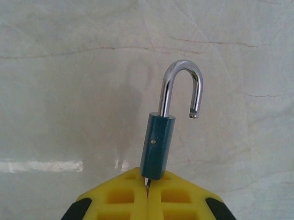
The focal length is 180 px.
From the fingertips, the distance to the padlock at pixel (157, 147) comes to 0.03 metres.
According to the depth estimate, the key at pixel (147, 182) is 0.08 metres from the camera.
